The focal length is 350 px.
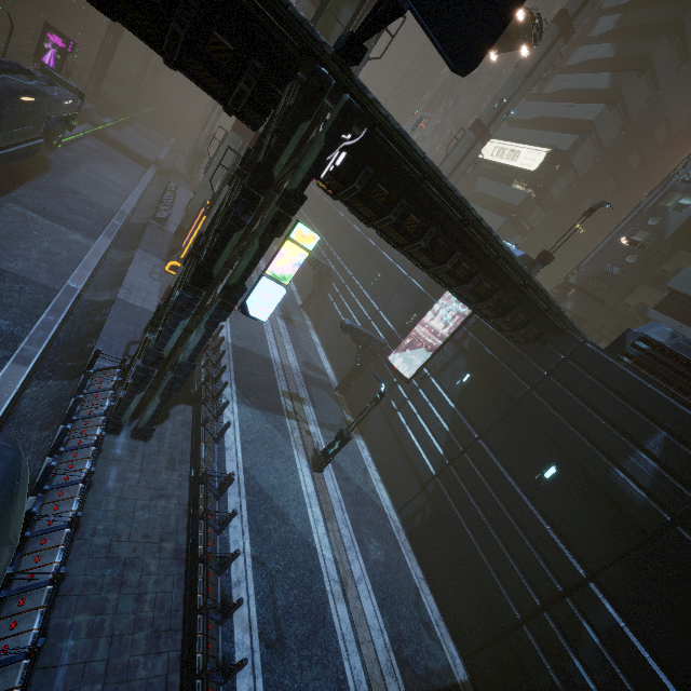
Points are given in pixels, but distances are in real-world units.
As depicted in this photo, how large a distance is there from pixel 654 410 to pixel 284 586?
44.4ft

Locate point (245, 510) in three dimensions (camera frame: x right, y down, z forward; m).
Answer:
(-3.55, 5.86, 12.29)

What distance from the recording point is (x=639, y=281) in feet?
80.7

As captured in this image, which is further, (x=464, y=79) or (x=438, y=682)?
(x=464, y=79)

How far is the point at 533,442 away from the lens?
14250mm

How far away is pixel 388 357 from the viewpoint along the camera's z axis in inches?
812

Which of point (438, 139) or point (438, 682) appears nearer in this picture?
point (438, 682)

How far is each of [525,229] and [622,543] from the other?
109 ft

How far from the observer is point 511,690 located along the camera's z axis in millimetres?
11852

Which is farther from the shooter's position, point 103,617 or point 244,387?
point 244,387

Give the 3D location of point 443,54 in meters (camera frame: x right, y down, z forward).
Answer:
(1.60, -4.75, 5.64)

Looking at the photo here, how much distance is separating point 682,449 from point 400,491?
37.9 feet

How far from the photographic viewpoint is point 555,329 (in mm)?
14344

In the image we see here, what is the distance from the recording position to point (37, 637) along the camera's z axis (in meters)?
6.30

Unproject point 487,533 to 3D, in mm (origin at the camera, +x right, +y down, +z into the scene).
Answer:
(5779, 7668, 14062)

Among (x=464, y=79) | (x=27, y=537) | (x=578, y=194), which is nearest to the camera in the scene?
(x=27, y=537)

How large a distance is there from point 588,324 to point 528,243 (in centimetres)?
1468

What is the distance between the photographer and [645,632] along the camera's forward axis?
10.1 metres

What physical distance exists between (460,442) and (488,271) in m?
8.79

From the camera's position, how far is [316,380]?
23.7m

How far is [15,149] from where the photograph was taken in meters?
18.2

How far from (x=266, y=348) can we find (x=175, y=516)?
13.2 meters

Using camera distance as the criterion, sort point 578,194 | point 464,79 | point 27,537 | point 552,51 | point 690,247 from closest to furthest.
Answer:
point 27,537 < point 690,247 < point 552,51 < point 578,194 < point 464,79
